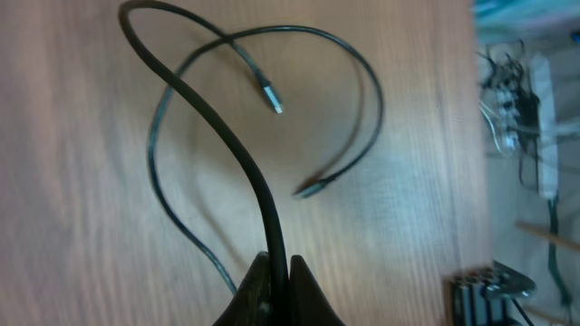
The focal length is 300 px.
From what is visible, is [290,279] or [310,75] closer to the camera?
[290,279]

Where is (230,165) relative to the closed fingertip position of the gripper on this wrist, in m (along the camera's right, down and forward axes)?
(-0.053, -0.031, 0.178)

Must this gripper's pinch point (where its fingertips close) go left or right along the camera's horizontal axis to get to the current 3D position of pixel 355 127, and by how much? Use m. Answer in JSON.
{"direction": "right", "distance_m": 0.069}

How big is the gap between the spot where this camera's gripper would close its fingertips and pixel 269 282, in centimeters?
2.1

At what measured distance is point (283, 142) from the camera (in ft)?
0.923

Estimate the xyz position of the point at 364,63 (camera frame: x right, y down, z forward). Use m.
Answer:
(0.077, -0.098, 0.293)

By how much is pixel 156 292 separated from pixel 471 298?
0.326 metres

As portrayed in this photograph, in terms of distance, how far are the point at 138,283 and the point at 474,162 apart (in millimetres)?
368

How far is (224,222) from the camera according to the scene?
276 millimetres

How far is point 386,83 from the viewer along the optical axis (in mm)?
299

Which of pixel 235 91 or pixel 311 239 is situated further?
pixel 311 239

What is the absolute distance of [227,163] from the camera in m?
0.272

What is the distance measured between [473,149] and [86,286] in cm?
41.0

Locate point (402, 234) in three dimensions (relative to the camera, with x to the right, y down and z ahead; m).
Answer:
(0.124, 0.078, 0.316)

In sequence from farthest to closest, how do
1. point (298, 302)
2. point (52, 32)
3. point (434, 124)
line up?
point (434, 124) → point (52, 32) → point (298, 302)

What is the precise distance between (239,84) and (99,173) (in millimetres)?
144

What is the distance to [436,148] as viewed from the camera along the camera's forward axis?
0.317m

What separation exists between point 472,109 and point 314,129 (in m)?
0.184

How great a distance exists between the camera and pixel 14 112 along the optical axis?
9.23 inches

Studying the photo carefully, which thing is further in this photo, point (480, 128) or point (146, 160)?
point (480, 128)

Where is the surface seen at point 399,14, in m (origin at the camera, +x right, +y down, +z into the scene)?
(0.113, -0.149, 0.297)

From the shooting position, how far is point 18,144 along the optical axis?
0.237 metres

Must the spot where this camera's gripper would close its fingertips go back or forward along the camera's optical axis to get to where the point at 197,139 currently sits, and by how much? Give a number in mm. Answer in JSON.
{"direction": "forward", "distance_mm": 170}

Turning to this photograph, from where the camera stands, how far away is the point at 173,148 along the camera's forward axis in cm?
26.2

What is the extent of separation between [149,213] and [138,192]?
0.021m

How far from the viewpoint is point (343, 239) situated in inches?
11.87

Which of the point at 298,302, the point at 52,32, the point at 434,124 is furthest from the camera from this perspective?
the point at 434,124
